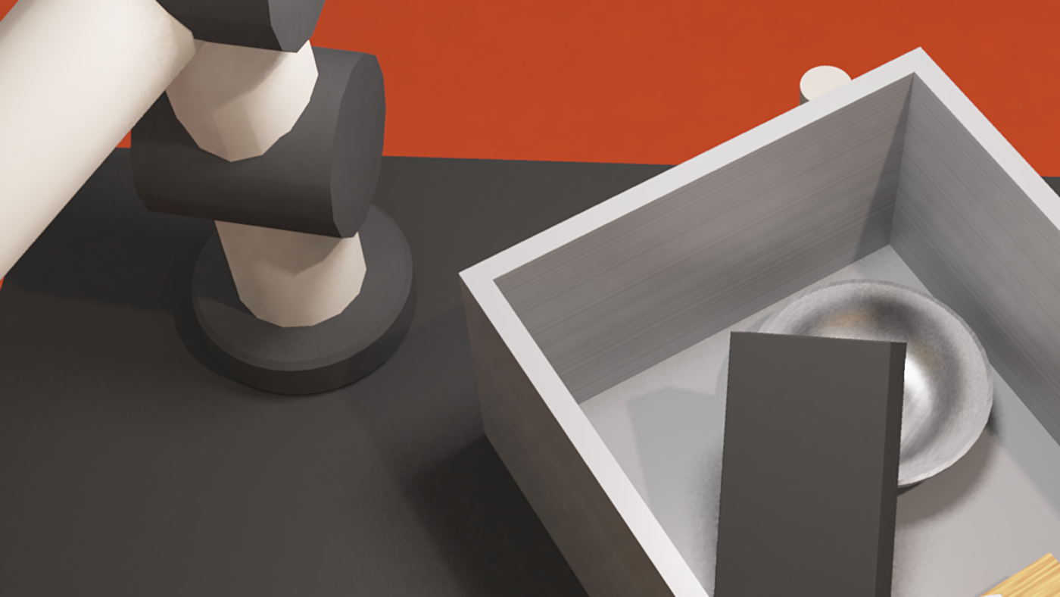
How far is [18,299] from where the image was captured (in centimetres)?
127.9

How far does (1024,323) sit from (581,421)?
295mm

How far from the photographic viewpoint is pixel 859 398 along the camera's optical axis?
1044 mm

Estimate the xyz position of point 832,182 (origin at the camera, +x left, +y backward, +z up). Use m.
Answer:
(-0.178, -1.163, 0.068)

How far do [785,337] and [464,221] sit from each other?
0.300 metres

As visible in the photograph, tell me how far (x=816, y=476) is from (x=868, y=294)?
184 mm

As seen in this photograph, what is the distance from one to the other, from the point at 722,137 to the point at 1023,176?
1.073m

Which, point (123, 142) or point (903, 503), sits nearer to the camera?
point (903, 503)

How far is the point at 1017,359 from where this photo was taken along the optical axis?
1165mm

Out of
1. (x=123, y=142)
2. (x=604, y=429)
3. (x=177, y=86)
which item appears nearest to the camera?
(x=177, y=86)

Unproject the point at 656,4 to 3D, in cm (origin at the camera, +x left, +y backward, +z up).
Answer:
(-14.4, -225.4, 33.6)

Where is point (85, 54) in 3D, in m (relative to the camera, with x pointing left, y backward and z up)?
(0.210, -0.934, 0.116)

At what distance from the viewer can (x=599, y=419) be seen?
119.7 cm

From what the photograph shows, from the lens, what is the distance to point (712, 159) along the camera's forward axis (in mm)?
1092

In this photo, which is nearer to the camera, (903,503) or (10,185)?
(10,185)

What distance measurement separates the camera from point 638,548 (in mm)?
970

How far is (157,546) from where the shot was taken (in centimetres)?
117.0

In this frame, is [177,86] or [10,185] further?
[177,86]

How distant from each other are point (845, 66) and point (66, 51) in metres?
1.380

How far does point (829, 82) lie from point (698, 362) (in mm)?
191

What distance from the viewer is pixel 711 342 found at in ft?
4.011

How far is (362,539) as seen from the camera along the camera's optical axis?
1164mm

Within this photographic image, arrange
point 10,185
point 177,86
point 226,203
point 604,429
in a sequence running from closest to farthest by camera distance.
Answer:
point 10,185 < point 177,86 < point 226,203 < point 604,429
